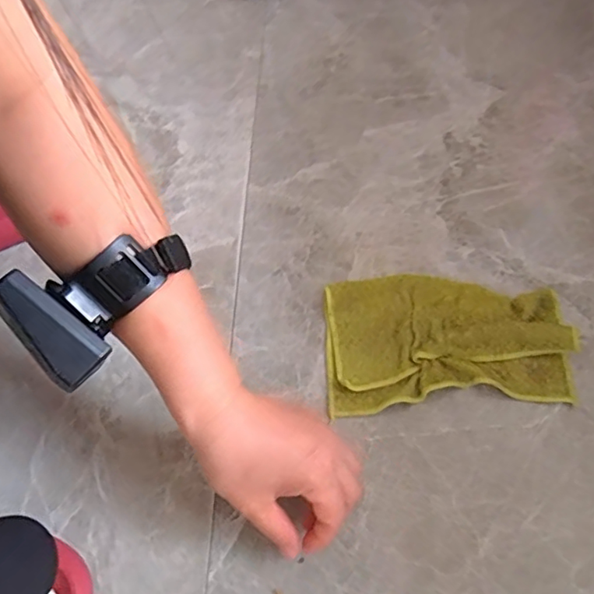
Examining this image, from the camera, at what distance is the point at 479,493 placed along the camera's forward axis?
0.399m

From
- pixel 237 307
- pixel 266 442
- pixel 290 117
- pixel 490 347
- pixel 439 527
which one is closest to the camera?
pixel 266 442

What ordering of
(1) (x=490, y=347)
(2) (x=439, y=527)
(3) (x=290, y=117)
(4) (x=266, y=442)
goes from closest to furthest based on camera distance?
(4) (x=266, y=442) → (2) (x=439, y=527) → (1) (x=490, y=347) → (3) (x=290, y=117)

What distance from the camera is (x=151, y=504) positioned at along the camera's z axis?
42.8 centimetres

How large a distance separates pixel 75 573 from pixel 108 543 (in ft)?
0.116

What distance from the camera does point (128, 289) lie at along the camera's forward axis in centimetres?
32.0

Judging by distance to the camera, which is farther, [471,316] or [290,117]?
[290,117]

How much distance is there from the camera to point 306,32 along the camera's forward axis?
767 mm

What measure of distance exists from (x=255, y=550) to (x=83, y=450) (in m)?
0.167

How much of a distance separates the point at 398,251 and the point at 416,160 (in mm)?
129

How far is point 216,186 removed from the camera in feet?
1.938

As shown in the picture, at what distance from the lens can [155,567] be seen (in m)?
0.404

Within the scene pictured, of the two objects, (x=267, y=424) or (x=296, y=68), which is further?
(x=296, y=68)

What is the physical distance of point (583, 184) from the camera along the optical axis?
0.554 meters

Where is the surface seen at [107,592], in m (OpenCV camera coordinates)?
(-0.137, 0.214, 0.399)

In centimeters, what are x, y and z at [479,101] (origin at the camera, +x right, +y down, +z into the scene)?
(22.1, -23.7, 64.0)

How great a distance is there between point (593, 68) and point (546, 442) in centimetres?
52.2

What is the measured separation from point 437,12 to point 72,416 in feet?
2.289

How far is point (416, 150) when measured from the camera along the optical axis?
59.9 centimetres

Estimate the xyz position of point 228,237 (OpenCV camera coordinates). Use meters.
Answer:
(-0.069, -0.060, 0.553)

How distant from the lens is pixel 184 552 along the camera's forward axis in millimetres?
406

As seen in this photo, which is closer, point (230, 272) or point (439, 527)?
point (439, 527)

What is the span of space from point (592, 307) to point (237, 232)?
1.137 feet
